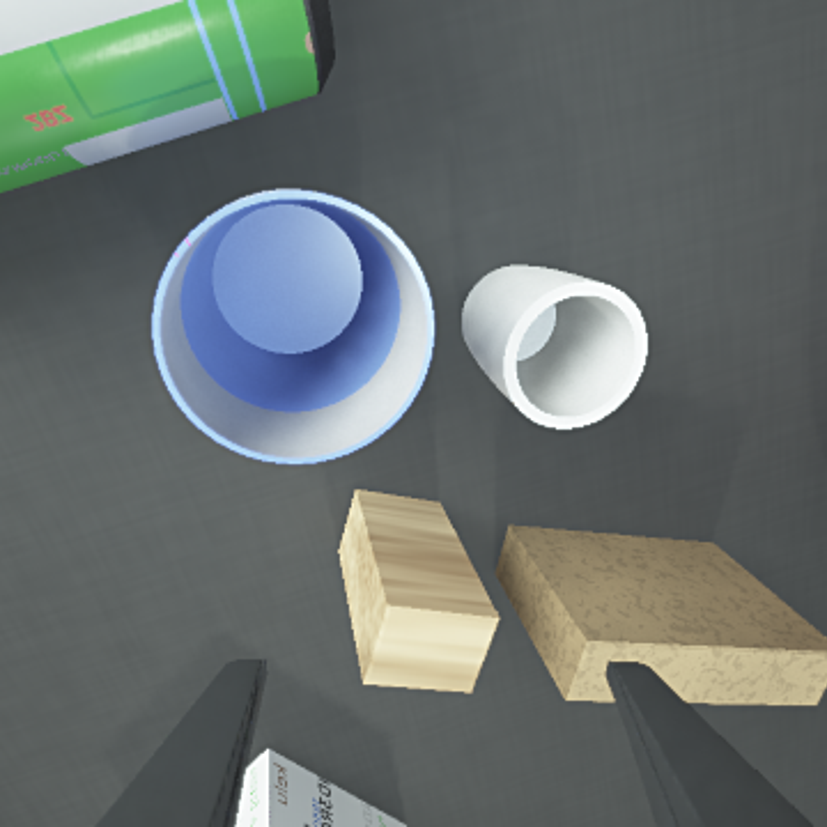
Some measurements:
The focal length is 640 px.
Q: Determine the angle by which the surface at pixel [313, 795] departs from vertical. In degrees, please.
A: approx. 0°
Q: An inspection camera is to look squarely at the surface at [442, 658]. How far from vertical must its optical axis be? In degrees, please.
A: approx. 0°
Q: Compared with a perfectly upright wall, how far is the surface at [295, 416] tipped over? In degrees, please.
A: approx. 2°
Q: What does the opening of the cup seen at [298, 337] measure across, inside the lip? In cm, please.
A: approx. 5 cm
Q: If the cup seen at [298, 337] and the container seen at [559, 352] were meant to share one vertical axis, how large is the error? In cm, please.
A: approx. 7 cm
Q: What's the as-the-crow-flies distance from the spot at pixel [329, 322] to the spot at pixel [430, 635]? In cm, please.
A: approx. 9 cm
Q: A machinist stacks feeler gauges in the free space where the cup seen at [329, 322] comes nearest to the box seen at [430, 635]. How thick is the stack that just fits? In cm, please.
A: approx. 4 cm
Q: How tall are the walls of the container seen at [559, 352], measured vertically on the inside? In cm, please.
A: approx. 4 cm
